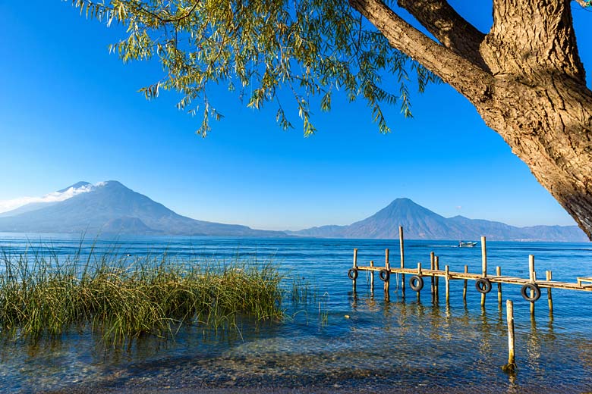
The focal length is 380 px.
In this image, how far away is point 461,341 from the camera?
10680 mm

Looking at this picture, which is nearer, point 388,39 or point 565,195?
point 565,195

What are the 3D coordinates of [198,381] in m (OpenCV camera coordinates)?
(-1.88, 3.57, 7.26)

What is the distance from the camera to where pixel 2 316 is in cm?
986

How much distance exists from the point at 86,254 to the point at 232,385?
1945 inches

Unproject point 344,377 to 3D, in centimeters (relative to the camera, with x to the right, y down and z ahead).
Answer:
(99, 367, 762)

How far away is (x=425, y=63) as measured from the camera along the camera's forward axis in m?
2.87

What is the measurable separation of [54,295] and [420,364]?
9.46m

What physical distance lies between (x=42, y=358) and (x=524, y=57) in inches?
396

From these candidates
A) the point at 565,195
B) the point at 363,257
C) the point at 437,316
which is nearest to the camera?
the point at 565,195

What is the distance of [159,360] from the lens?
8320 millimetres

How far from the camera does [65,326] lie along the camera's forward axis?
1011cm

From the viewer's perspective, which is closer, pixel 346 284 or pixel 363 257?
pixel 346 284

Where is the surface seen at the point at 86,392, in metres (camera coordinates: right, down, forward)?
(-3.66, 3.44, 6.59)

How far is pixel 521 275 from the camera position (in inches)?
1300

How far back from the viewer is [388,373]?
7.94 meters

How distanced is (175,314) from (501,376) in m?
9.07

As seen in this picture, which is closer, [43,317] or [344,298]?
[43,317]

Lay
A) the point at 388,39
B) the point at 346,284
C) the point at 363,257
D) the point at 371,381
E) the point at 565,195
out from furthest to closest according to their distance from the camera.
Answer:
the point at 363,257
the point at 346,284
the point at 371,381
the point at 388,39
the point at 565,195

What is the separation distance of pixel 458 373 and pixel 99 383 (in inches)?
282

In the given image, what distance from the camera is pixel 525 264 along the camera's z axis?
4869 centimetres

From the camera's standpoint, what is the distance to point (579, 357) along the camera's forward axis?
9.49m

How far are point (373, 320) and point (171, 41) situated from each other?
36.8 feet
